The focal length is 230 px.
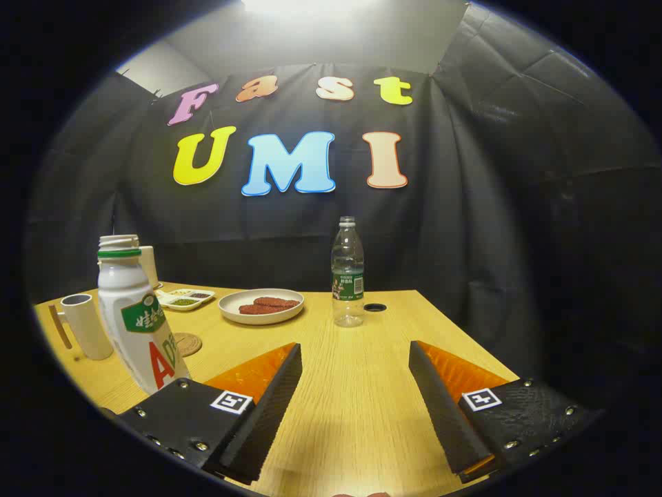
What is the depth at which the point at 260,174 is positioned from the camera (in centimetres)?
81.7

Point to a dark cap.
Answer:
(376, 307)

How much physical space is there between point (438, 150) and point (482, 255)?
529 millimetres

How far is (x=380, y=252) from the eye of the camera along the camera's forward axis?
0.840m

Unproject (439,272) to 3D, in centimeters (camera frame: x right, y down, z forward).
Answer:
(42.2, 10.5, 80.6)

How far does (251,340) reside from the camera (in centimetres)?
32.1

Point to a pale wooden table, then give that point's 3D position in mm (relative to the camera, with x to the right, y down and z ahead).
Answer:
[352,387], at (19, 174, 203)

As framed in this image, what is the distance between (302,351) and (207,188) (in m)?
0.845

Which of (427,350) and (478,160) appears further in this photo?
(478,160)

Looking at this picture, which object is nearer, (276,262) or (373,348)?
(373,348)

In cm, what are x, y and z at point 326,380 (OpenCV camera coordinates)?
(-1.0, 17.5, 22.0)

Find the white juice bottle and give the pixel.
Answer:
(134, 317)

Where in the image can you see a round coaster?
(187, 343)

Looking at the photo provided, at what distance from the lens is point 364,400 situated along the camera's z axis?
177 millimetres

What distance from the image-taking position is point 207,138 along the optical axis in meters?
0.807

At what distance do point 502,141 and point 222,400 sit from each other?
109.7 centimetres

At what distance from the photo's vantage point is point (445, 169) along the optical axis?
78.9 cm

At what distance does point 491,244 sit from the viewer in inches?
27.25

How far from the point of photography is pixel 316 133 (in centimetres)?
81.4

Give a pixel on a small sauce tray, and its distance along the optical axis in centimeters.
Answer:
(186, 299), 50.5 centimeters

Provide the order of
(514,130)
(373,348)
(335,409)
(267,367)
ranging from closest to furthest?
(267,367)
(335,409)
(373,348)
(514,130)

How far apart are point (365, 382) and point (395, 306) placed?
0.304 metres

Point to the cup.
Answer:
[87,324]
